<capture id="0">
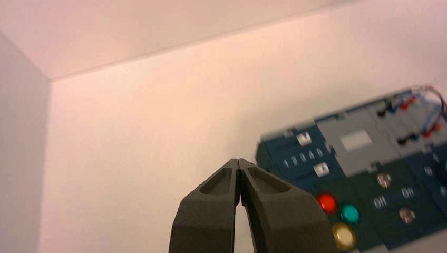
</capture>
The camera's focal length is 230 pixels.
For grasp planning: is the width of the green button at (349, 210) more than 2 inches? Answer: No
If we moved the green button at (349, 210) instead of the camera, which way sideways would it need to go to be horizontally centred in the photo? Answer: Left
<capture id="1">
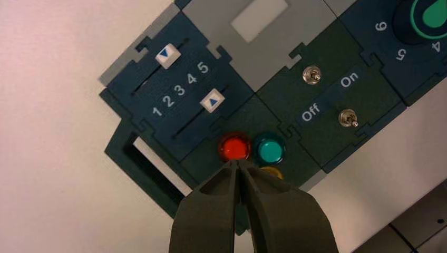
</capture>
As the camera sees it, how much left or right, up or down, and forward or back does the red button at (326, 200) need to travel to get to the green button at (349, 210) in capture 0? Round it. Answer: 1 inch right, then 1 inch down, then 0 inches back
